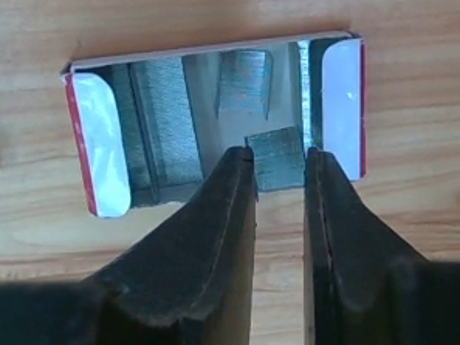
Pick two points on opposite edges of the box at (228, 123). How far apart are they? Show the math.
Real size ≈ 6.9 cm
Edge pixels: (76, 141), (363, 108)
Apparent size = √((363 - 76)² + (141 - 108)²) = 289 px
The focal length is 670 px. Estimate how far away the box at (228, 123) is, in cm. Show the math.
Depth = focal length × real size / apparent size = 670 × 6.9 / 289 = 16.0 cm
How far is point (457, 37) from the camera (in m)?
0.17
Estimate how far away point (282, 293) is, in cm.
19.2
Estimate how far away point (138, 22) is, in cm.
15.9
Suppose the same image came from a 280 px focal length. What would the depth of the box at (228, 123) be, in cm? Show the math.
Depth = focal length × real size / apparent size = 280 × 6.9 / 289 = 6.7 cm
